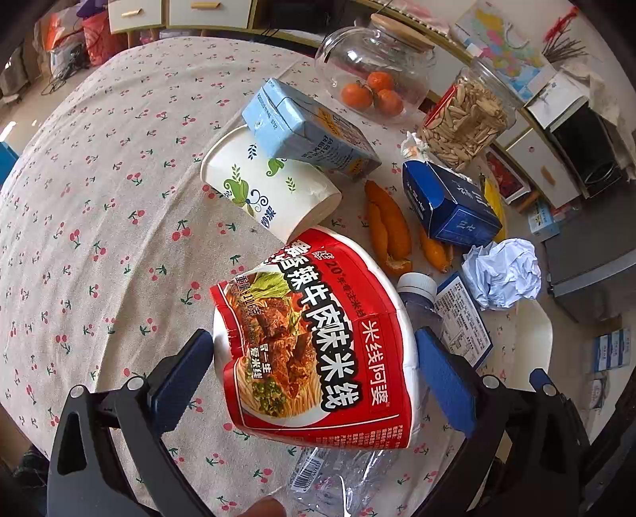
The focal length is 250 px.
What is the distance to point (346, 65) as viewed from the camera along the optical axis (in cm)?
21.7

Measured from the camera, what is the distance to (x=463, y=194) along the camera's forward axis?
0.602 ft

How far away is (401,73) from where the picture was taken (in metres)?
0.210

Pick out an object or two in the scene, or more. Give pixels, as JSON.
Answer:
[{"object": "worktop", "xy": [99, 207]}]

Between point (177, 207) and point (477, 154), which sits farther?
point (477, 154)

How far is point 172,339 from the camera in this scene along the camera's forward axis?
141 millimetres

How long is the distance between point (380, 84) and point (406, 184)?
5.81 inches

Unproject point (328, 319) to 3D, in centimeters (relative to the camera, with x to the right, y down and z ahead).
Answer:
(0.7, 2.4, 10.3)

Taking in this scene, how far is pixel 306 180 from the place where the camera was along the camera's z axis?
0.148 m

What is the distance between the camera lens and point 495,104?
0.588 feet

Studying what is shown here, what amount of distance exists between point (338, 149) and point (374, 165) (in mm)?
62

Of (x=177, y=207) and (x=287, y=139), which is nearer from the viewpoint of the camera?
(x=287, y=139)

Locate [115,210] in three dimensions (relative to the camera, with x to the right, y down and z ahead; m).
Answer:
(-0.165, -0.043, 0.151)

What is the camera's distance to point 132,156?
0.554 ft

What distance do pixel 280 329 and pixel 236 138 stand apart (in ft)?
0.420

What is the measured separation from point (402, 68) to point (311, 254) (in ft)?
0.835

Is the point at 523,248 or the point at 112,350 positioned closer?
the point at 112,350

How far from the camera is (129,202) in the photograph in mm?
157
